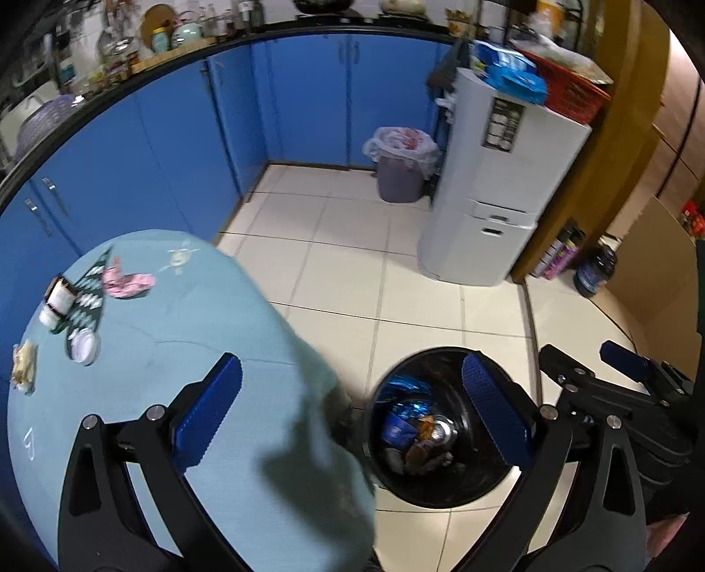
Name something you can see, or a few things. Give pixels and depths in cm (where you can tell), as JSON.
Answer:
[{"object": "pink wrapper", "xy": [128, 282], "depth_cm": 22.1}, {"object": "snack packet", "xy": [24, 365]}, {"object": "black bin", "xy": [445, 493]}, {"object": "white lid", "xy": [84, 348]}, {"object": "small jar", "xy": [59, 295]}]

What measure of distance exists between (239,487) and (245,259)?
3.238ft

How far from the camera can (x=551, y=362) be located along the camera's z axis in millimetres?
133

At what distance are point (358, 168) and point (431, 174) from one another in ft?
1.43

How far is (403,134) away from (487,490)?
1.26 meters

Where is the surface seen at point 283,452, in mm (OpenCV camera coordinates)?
(-46, 116, 154)

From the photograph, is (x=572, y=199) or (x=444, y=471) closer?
(x=444, y=471)

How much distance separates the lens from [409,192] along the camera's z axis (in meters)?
1.19

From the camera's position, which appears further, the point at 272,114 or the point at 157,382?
the point at 272,114

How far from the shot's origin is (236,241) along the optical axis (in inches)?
42.93

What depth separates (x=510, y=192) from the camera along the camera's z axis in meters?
0.63

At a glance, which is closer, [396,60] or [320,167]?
[396,60]

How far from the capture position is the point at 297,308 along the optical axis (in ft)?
2.99

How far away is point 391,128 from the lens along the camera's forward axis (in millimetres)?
1103

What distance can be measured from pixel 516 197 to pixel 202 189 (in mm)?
1071

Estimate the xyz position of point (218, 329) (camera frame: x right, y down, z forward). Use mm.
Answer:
(-111, 39, 207)

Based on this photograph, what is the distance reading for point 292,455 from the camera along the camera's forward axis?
15.4 cm

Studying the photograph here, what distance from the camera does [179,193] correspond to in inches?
29.96
